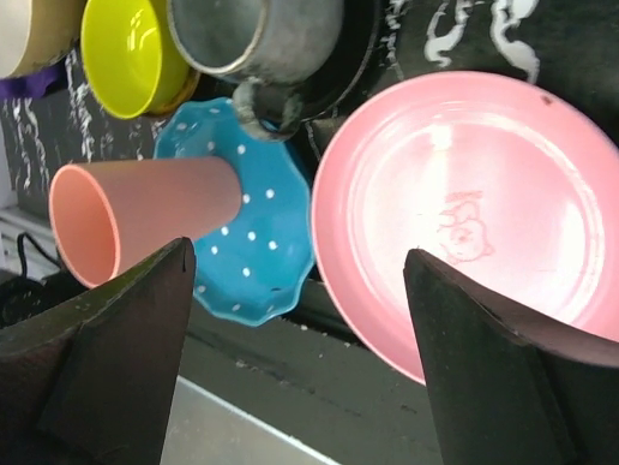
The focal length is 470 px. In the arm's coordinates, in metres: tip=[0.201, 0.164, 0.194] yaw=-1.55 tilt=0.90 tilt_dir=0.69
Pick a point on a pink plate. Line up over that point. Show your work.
Pink plate: at (475, 168)
Where the gripper would land: (475, 179)
Error right in the picture ≈ -0.001 m
Error up in the picture ≈ 0.007 m
Picture right, in the arm's axes = (cos(yaw), sin(yaw)) = (cos(-1.55), sin(-1.55)) = (0.021, -1.000)
Picture up, in the arm's axes = (-sin(yaw), cos(yaw)) = (1.000, 0.021)
Move = error right * picture right + error up * picture up = -0.001 * (0.021, -1.000) + 0.007 * (1.000, 0.021) = (0.007, 0.001) m
Target = tip + move = (0.201, 0.164) + (0.007, 0.001) = (0.208, 0.165) m
Distance to move = sqrt(0.007^2 + 0.001^2) = 0.007 m
Lined up before the move (within 0.02 m)? 0.007 < 0.02, so yes
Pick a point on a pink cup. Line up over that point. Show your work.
Pink cup: at (115, 210)
Where the gripper would land: (475, 179)
Error right in the picture ≈ -0.178 m
Error up in the picture ≈ -0.019 m
Picture right, in the arm's axes = (cos(yaw), sin(yaw)) = (cos(-1.55), sin(-1.55)) = (0.021, -1.000)
Picture up, in the arm's axes = (-sin(yaw), cos(yaw)) = (1.000, 0.021)
Move = error right * picture right + error up * picture up = -0.178 * (0.021, -1.000) + (-0.019) * (1.000, 0.021) = (-0.023, 0.178) m
Target = tip + move = (0.201, 0.164) + (-0.023, 0.178) = (0.178, 0.342) m
Distance to move = sqrt((-0.023)^2 + 0.178^2) = 0.179 m
Lined up before the move (within 0.02 m)? 0.179 >= 0.02, so no
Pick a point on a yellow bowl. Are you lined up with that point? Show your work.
Yellow bowl: at (136, 70)
Where the gripper would land: (475, 179)
Error right in the picture ≈ -0.309 m
Error up in the picture ≈ 0.074 m
Picture right, in the arm's axes = (cos(yaw), sin(yaw)) = (cos(-1.55), sin(-1.55)) = (0.021, -1.000)
Picture up, in the arm's axes = (-sin(yaw), cos(yaw)) = (1.000, 0.021)
Move = error right * picture right + error up * picture up = -0.309 * (0.021, -1.000) + 0.074 * (1.000, 0.021) = (0.068, 0.311) m
Target = tip + move = (0.201, 0.164) + (0.068, 0.311) = (0.269, 0.475) m
Distance to move = sqrt(0.068^2 + 0.311^2) = 0.318 m
Lined up (within 0.02 m)? 0.318 >= 0.02, so no
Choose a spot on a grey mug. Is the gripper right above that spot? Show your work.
Grey mug: at (248, 15)
Where the gripper would land: (475, 179)
Error right in the picture ≈ -0.159 m
Error up in the picture ≈ 0.106 m
Picture right, in the arm's axes = (cos(yaw), sin(yaw)) = (cos(-1.55), sin(-1.55)) = (0.021, -1.000)
Picture up, in the arm's axes = (-sin(yaw), cos(yaw)) = (1.000, 0.021)
Move = error right * picture right + error up * picture up = -0.159 * (0.021, -1.000) + 0.106 * (1.000, 0.021) = (0.103, 0.161) m
Target = tip + move = (0.201, 0.164) + (0.103, 0.161) = (0.304, 0.325) m
Distance to move = sqrt(0.103^2 + 0.161^2) = 0.191 m
Lined up (within 0.02 m)? 0.191 >= 0.02, so no
